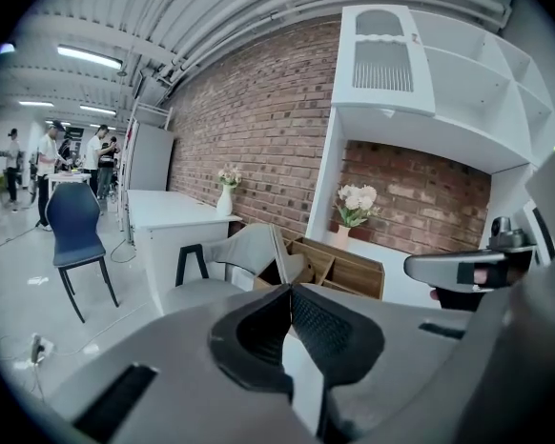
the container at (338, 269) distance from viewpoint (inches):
10.0
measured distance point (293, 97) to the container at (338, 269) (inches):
38.6
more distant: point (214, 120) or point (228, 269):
point (214, 120)
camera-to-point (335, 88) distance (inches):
12.4
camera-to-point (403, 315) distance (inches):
1.8
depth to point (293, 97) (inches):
28.1
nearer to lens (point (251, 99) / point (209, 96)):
point (251, 99)
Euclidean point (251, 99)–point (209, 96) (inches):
30.6
